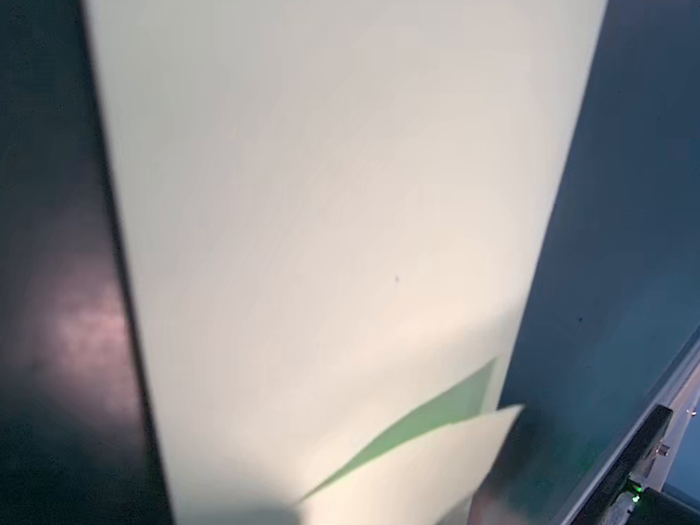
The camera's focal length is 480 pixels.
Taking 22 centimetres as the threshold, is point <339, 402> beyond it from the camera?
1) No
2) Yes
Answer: 1) No
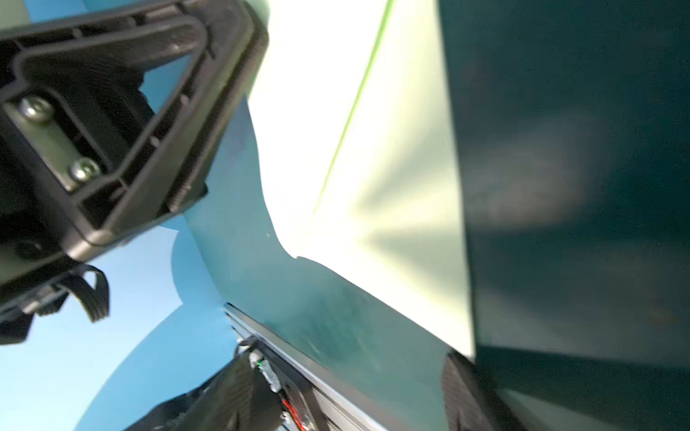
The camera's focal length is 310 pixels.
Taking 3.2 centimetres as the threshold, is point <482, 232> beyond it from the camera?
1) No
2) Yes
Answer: 2) Yes
